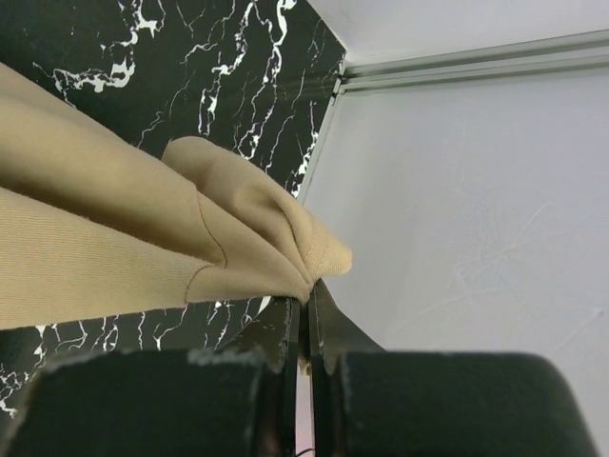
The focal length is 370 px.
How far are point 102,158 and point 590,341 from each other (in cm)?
39.1

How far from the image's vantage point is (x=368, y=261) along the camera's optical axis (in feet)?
1.570

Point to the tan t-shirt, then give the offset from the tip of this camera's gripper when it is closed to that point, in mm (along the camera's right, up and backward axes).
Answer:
(105,238), offset (-61, 18, 35)

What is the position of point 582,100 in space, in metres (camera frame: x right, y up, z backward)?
(0.280, 0.135, -0.376)

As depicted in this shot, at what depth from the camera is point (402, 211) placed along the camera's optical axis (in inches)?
18.47

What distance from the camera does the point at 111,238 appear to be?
116 millimetres

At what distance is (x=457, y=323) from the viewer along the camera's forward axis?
39.4 centimetres

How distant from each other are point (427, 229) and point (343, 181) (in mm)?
150

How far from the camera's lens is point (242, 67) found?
402 mm

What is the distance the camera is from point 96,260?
4.41 inches

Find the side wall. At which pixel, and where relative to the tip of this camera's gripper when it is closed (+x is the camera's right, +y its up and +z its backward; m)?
(457, 238), offset (0.169, 0.013, -0.269)

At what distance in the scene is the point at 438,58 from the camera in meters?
0.472

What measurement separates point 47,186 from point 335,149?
0.468 metres

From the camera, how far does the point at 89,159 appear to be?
0.130 metres

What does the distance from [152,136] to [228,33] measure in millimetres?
138

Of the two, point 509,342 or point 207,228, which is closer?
point 207,228

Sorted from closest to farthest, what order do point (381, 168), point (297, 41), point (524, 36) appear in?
point (524, 36), point (297, 41), point (381, 168)

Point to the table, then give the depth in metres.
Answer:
(114, 57), 0.309 metres

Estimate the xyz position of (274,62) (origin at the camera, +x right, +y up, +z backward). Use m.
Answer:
(-0.039, 0.199, -0.432)

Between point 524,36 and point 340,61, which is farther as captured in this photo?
point 340,61
